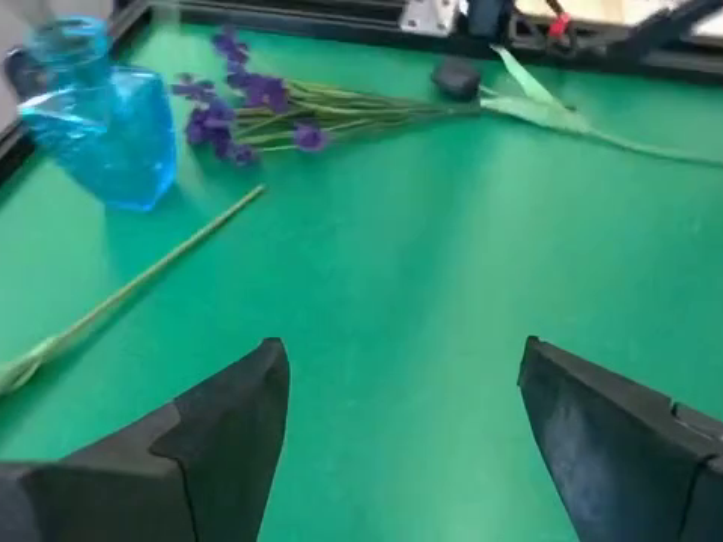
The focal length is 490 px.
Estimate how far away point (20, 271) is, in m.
0.338
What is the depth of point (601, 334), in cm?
31.7
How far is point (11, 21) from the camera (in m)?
2.142
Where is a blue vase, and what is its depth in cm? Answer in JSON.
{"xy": [97, 115], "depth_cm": 29.8}
